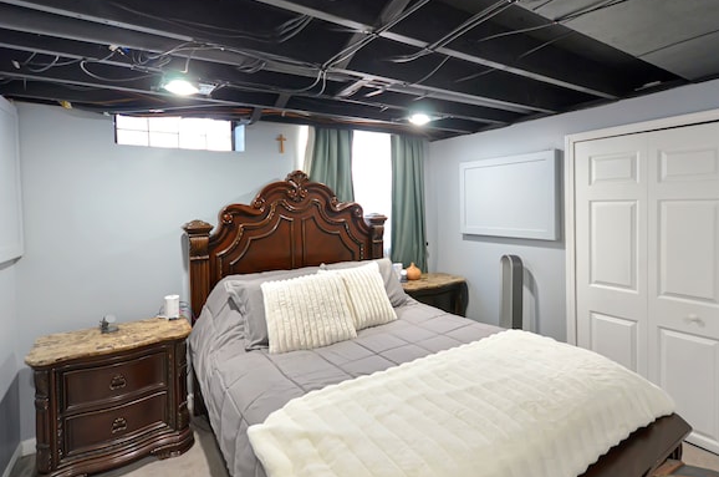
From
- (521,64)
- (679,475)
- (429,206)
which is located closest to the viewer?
(679,475)

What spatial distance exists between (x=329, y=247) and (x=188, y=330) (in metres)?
1.30

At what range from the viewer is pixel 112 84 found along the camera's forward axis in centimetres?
227

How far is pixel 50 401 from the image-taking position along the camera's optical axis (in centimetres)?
209

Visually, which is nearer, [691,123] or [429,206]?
[691,123]

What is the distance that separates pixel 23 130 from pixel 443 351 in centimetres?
282

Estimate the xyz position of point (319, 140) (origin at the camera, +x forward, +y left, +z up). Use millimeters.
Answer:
(3458, 347, 851)

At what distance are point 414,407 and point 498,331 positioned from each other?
1.15 meters

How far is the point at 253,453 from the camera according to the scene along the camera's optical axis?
1.44 m

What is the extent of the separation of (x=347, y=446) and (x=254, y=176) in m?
2.40

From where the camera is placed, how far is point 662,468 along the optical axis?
1.52 m

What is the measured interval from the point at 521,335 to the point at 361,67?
5.76 ft

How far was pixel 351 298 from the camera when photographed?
2.62 meters

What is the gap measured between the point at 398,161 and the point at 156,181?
2.18 meters

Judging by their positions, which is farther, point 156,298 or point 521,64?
point 156,298

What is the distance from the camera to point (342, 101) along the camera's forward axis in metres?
2.95

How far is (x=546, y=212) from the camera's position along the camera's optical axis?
3.18 metres

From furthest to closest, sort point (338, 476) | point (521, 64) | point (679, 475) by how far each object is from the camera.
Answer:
point (521, 64) > point (679, 475) > point (338, 476)

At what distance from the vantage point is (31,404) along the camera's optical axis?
2524mm

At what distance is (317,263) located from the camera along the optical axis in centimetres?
331

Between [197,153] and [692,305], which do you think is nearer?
[692,305]

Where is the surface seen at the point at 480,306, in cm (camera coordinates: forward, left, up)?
(381, -118, -67)

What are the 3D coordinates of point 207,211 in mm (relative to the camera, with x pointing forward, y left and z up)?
(3023, 1149, 205)
